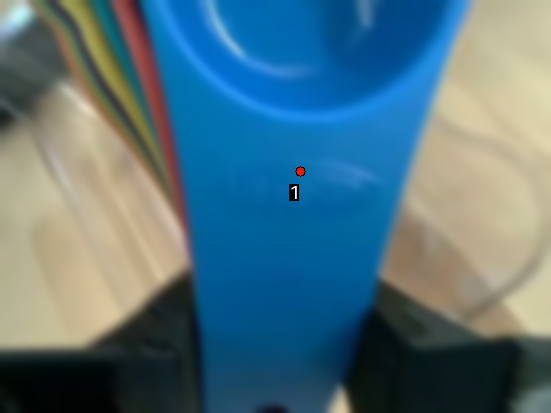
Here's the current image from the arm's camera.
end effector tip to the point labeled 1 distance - 0.054 m.
